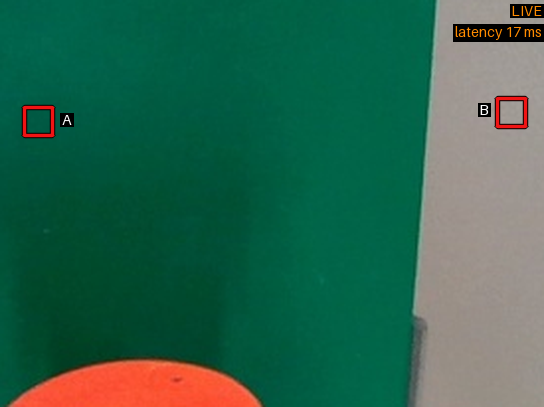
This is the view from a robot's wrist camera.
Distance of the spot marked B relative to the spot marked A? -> 0.218 meters
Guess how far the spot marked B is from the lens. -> 0.338 meters
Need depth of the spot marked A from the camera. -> 0.189 meters
